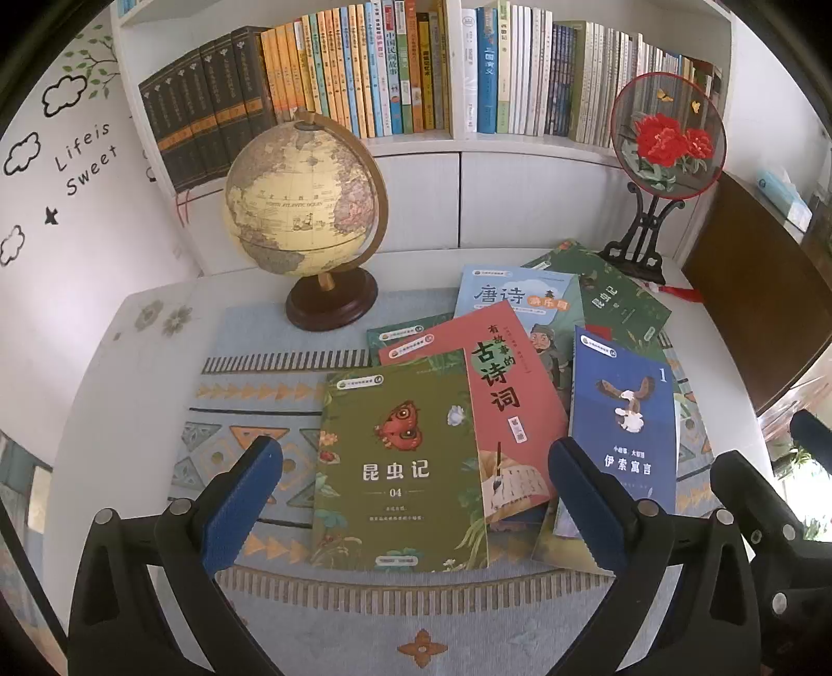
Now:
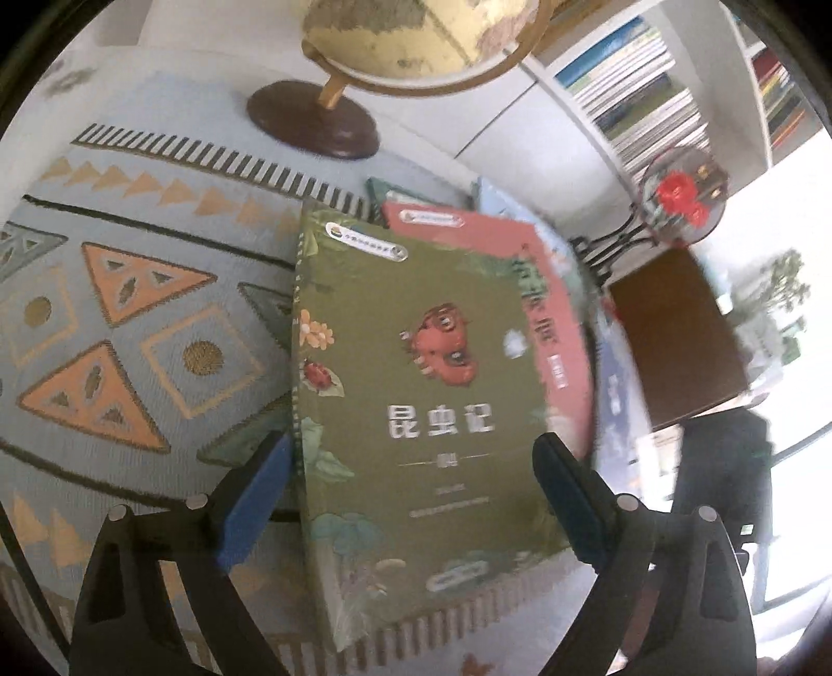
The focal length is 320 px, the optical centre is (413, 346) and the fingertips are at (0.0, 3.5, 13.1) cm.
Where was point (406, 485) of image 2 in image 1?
[367, 503]
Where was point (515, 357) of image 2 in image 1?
[455, 424]
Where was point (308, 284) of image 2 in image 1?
[325, 419]
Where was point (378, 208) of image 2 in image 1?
[373, 352]
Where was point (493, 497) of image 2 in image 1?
[424, 517]
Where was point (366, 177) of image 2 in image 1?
[365, 330]
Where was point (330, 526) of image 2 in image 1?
[323, 514]
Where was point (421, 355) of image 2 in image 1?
[385, 436]
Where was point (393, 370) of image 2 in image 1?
[368, 447]
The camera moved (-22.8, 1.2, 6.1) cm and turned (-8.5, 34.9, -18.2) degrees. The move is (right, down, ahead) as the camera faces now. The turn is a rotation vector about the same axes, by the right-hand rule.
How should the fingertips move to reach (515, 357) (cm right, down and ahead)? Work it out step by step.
In image 1: (455, 424)
Lens distortion: small
With the camera's turn undone = (455, 424) rotated by (8.5, -34.9, 18.2) degrees = (229, 358)
Disparity in x = 229 − 515 = -286 px
Pixels from centre = 229 − 413 = -184 px
Depth = (focal length × move right − pixels from centre × move ahead) / disparity = (320 × (-22.8) − (-184) × 6.1) / (-286) = (-7296 − (-1122.4)) / (-286) = -6173.6 / (-286) = 21.6 cm
Right of the camera ≈ 7.1 cm
Down from the camera ≈ 0.8 cm
From the fingertips = (right, down, depth) − fingertips = (7.1, 0.8, 21.6) − (0.0, 3.5, 13.1) = (7.1, -2.7, 8.5) cm
Between the fingers? no
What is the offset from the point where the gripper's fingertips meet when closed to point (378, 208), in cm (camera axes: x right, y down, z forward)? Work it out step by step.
In image 1: (373, 352)
Lens distortion: small
With the camera's turn undone = (373, 352) rotated by (8.5, -34.9, 18.2) degrees = (136, 241)
Disparity in x = 136 − 378 = -242 px
Pixels from centre = 136 − 413 = -277 px
Depth = (focal length × move right − pixels from centre × move ahead) / disparity = (320 × (-22.8) − (-277) × 6.1) / (-242) = (-7296 − (-1689.7)) / (-242) = -5606.3 / (-242) = 23.2 cm
Right of the camera ≈ -2.7 cm
Down from the camera ≈ -10.8 cm
From the fingertips = (right, down, depth) − fingertips = (-2.7, -10.8, 23.2) − (0.0, 3.5, 13.1) = (-2.7, -14.3, 10.1) cm
Between the fingers? no
